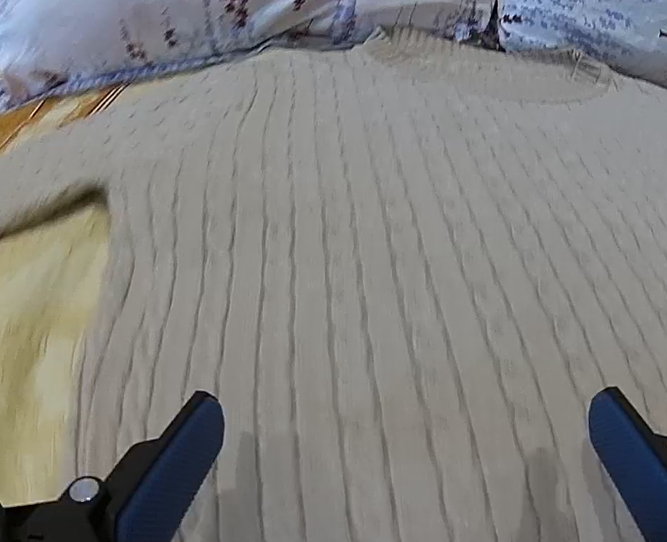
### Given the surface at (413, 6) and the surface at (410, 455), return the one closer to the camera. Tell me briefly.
Pretty sure it's the surface at (410, 455).

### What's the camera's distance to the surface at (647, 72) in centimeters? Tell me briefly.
That's 30.4 centimetres.

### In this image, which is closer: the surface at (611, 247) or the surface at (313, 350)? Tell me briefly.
The closer one is the surface at (313, 350).

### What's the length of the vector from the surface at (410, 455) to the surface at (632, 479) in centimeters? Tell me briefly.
Somewhere around 6.9 centimetres.

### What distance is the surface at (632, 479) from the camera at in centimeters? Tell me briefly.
It's 7.2 centimetres away.

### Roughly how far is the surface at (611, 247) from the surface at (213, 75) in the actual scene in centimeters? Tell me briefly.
It comes to 29.6 centimetres.

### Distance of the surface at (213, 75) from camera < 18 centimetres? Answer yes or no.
no

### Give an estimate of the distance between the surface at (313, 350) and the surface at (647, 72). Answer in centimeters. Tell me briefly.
My estimate is 39.6 centimetres.

